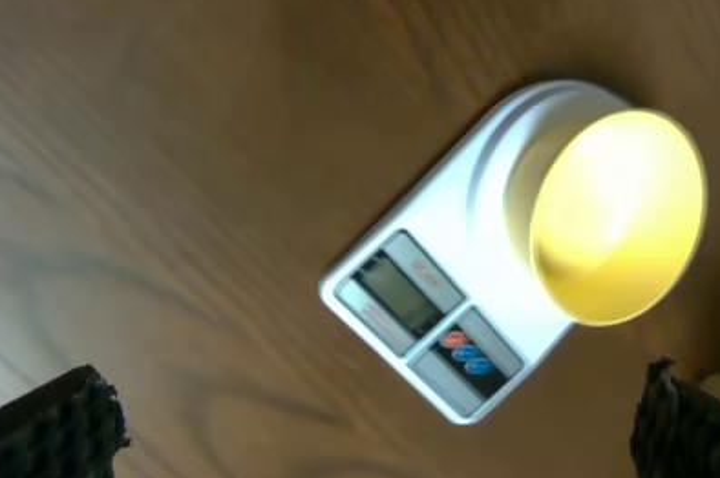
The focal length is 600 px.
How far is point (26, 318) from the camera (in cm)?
29.3
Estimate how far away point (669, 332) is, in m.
0.477
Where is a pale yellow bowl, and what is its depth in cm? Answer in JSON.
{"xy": [616, 221], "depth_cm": 36.2}
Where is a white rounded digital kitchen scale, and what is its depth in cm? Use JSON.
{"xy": [434, 289], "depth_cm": 35.8}
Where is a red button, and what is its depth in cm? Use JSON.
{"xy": [454, 340], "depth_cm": 37.4}
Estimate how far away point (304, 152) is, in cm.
33.0
